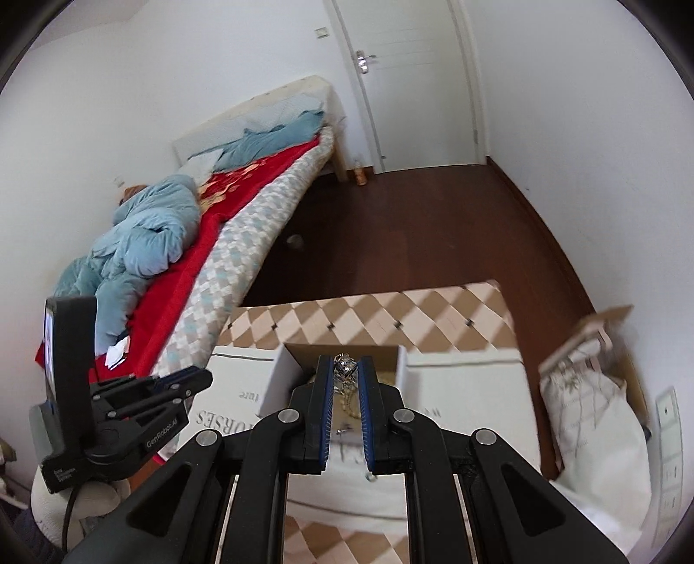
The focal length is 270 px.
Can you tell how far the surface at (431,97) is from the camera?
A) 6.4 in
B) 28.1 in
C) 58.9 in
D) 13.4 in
C
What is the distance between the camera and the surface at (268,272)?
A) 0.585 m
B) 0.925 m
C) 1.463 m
C
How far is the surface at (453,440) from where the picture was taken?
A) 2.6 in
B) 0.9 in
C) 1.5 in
A
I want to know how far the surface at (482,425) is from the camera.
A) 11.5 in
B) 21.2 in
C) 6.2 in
A
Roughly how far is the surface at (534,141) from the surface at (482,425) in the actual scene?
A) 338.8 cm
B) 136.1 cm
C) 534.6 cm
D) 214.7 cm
B
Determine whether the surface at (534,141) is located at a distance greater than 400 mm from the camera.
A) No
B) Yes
B
